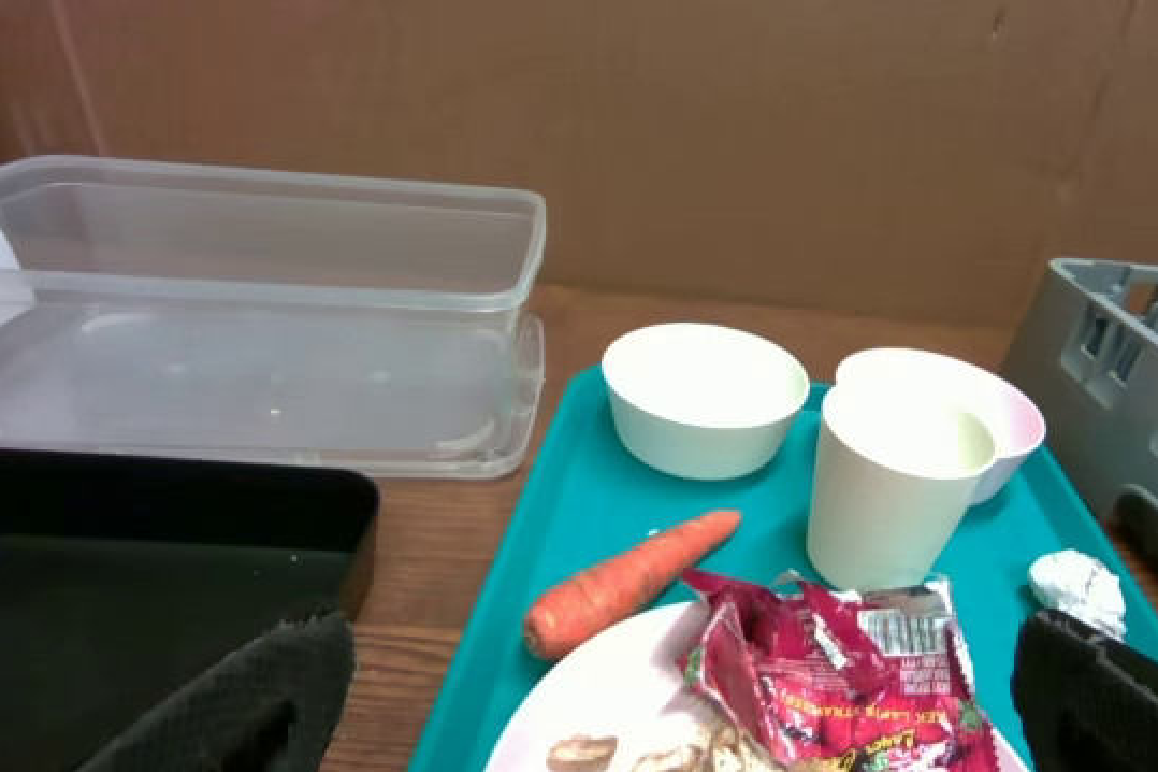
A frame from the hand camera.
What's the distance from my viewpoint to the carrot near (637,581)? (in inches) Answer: ~11.4 inches.
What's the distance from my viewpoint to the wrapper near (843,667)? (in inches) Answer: ~10.2 inches.
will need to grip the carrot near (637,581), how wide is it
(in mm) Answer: ~23 millimetres.
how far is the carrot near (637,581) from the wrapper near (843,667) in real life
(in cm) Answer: ~8.8 centimetres.
